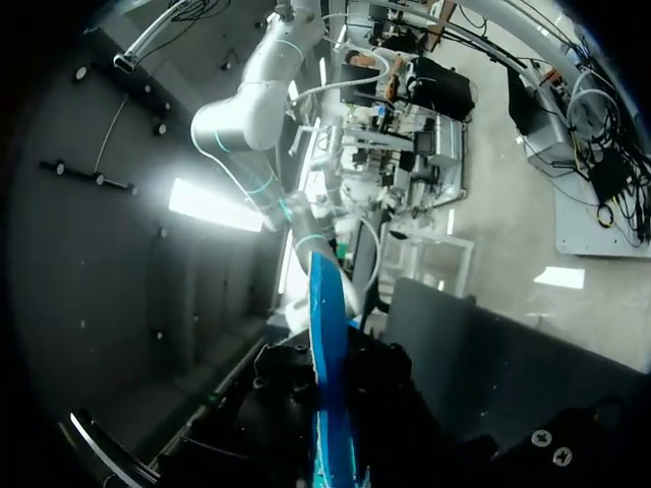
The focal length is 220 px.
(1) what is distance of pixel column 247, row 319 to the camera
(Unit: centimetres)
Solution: Approximately 477.9 centimetres.
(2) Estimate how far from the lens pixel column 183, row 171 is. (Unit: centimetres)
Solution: Its depth is about 211.0 centimetres.
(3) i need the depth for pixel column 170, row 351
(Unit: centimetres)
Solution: About 229.4 centimetres.
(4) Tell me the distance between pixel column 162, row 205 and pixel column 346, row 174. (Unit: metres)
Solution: Roughly 2.935 metres in a straight line.
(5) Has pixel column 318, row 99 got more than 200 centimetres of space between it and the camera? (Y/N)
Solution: Y
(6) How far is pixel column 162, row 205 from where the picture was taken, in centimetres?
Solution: Somewhere near 193.7 centimetres.
